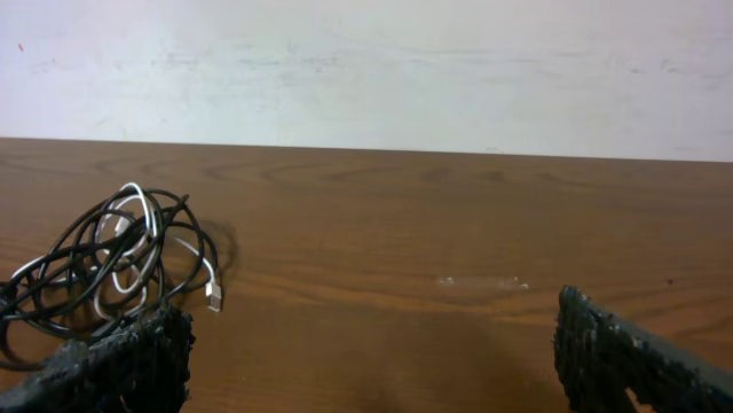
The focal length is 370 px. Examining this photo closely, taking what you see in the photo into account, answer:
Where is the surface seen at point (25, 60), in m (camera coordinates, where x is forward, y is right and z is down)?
(0.636, -0.582, -0.250)

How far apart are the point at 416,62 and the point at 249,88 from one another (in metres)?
0.268

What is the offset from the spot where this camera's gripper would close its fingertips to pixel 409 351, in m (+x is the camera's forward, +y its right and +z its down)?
(0.186, 0.035, 0.076)

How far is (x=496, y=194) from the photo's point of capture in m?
0.478

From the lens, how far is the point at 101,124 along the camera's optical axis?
0.674m

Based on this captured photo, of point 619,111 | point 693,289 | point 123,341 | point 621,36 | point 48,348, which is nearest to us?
point 123,341

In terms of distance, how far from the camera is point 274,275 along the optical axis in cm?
35.9

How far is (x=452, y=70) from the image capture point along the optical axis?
540mm

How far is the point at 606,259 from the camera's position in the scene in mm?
362

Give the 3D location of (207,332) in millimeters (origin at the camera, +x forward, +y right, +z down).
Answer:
(304, -128, 104)

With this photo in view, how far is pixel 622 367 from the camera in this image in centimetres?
6.9

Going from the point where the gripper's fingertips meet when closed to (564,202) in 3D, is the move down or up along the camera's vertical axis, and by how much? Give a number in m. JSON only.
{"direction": "up", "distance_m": 0.038}

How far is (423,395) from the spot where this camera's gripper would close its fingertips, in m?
0.187

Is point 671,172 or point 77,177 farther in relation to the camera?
point 77,177

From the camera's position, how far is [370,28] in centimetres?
52.8

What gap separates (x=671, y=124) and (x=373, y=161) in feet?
1.426

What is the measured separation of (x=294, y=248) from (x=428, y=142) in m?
0.306

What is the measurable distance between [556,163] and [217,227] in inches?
18.96

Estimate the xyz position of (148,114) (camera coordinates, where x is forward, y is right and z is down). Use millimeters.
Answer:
(649, -378, -160)

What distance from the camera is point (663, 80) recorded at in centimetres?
50.8

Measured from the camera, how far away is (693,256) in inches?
14.30

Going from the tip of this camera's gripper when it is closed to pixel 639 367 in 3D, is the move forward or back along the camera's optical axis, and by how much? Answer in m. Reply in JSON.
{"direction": "back", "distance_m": 0.029}

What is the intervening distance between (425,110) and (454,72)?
6.8cm

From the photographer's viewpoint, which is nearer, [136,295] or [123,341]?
[123,341]

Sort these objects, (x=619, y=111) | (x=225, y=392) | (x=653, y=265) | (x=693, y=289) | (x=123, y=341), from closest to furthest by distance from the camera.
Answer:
(x=123, y=341), (x=225, y=392), (x=693, y=289), (x=653, y=265), (x=619, y=111)

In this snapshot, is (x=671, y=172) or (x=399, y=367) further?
(x=671, y=172)

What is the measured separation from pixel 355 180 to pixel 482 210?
17.8 centimetres
